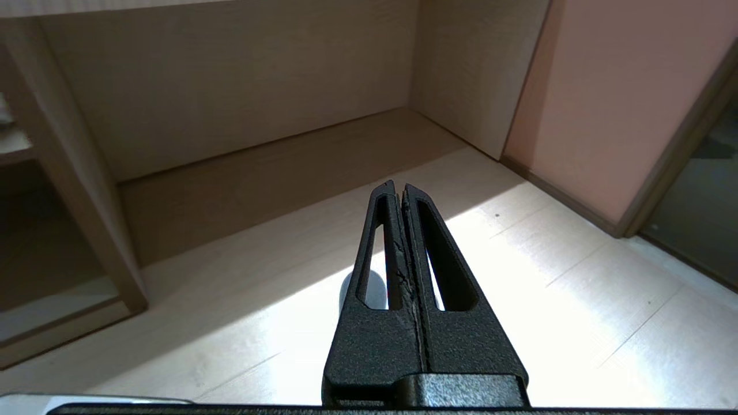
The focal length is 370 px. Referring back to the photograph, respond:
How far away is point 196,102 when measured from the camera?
45.90 inches

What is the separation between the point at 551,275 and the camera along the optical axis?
0.976 meters

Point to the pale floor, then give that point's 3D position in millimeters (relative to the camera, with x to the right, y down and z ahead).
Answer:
[548, 276], at (465, 180, 972)

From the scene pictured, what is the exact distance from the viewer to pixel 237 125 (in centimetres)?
128.5

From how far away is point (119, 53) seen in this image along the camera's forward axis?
981mm

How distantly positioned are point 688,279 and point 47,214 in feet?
5.495

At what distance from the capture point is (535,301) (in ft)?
2.995

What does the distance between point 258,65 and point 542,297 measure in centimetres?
108.8

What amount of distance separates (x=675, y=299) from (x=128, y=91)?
1564 mm

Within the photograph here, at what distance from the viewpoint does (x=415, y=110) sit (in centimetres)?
165.0

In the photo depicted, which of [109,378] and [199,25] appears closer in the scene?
[109,378]

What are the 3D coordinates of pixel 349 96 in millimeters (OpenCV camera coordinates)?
(-87, -443, 1474)

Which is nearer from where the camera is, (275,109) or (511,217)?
(511,217)

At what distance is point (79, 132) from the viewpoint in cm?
80.7

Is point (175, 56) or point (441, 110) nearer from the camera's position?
point (175, 56)

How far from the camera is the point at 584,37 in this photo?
1.003 metres

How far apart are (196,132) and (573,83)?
117.1cm

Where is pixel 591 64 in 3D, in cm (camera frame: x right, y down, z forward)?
(60.4, -39.4, 100.9)
